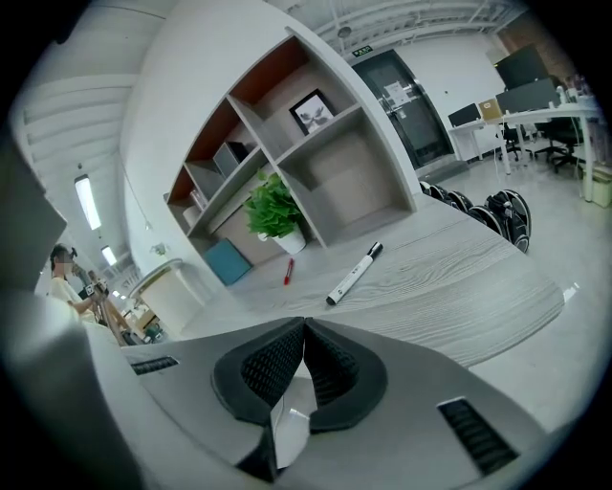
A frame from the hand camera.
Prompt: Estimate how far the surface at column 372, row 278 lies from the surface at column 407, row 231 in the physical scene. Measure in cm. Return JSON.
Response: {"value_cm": 13.6}

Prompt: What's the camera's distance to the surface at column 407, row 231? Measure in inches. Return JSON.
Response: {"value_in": 9.9}

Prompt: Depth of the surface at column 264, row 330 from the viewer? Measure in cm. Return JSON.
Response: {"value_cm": 8.2}

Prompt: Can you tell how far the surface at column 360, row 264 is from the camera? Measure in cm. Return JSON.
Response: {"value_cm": 23.3}

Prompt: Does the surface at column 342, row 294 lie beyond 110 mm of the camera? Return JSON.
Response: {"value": true}

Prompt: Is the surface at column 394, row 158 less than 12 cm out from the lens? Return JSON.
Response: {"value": false}

